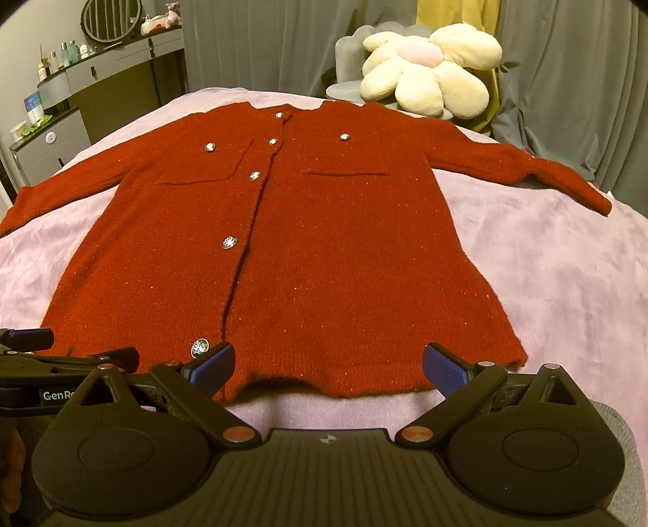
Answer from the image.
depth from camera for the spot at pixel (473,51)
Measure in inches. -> 26.1 inches
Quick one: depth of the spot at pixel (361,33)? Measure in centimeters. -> 89.4 centimeters
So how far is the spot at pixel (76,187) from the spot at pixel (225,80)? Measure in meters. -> 1.361 meters
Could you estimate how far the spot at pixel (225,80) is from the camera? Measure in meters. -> 1.356 meters
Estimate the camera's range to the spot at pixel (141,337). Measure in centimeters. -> 21.2 centimeters
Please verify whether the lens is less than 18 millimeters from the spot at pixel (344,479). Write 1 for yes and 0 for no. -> 0
